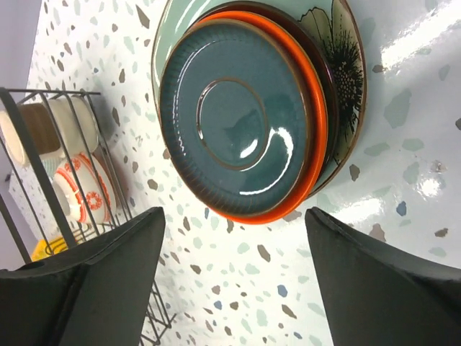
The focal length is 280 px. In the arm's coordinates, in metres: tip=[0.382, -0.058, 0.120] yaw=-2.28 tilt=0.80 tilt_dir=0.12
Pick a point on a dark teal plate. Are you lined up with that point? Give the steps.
Dark teal plate: at (235, 104)
Where the gripper would land if lowered straight down: (282, 180)
Gap right in the picture ≈ -0.045 m
Gap up in the picture ≈ 0.046 m
Picture right, in the arm's axes = (cos(yaw), sin(yaw)) = (cos(-2.28), sin(-2.28)) = (-0.651, -0.759)
Picture up, in the arm's axes = (-sin(yaw), cos(yaw)) = (0.759, -0.651)
Move = gap right × picture right + gap up × picture up = -0.045 × (-0.651, -0.759) + 0.046 × (0.759, -0.651) = (0.064, 0.004) m
New position = tip + move = (0.382, -0.058) + (0.064, 0.004) = (0.446, -0.054) m
Length of the move = √(0.064² + 0.004²) = 0.064 m
Lined up (within 0.02 m)? 0.064 ≥ 0.02, so no
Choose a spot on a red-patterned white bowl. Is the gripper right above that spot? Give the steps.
Red-patterned white bowl: at (65, 180)
Where the gripper would land if lowered straight down: (282, 180)
Gap right in the picture ≈ -0.309 m
Gap up in the picture ≈ -0.069 m
Picture right, in the arm's axes = (cos(yaw), sin(yaw)) = (cos(-2.28), sin(-2.28)) = (-0.651, -0.759)
Picture up, in the arm's axes = (-sin(yaw), cos(yaw)) = (0.759, -0.651)
Move = gap right × picture right + gap up × picture up = -0.309 × (-0.651, -0.759) + (-0.069) × (0.759, -0.651) = (0.149, 0.279) m
New position = tip + move = (0.382, -0.058) + (0.149, 0.279) = (0.531, 0.221) m
Length of the move = √(0.149² + 0.279²) = 0.316 m
Lined up (within 0.02 m)? 0.316 ≥ 0.02, so no
